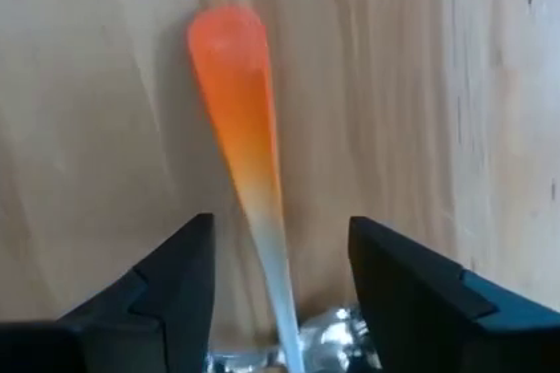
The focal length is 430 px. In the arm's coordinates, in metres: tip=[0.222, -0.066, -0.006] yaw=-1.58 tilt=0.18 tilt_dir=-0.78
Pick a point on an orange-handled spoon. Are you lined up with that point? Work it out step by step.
Orange-handled spoon: at (227, 40)
Spot straight below the gripper: (291, 226)
Error right in the image ≈ -0.016 m
Error up in the image ≈ 0.047 m
Image right, in the arm's axes = (cos(yaw), sin(yaw)) = (cos(-1.58), sin(-1.58)) = (-0.009, -1.000)
Image up, in the arm's axes = (-sin(yaw), cos(yaw)) = (1.000, -0.009)
Move = error right · image right + error up · image up = -0.016 · (-0.009, -1.000) + 0.047 · (1.000, -0.009) = (0.047, 0.016) m
Target = tip + move = (0.222, -0.066) + (0.047, 0.016) = (0.269, -0.050) m
Distance to move = √(0.047² + 0.016²) = 0.050 m
Lined up (within 0.02 m)? 0.050 ≥ 0.02, so no
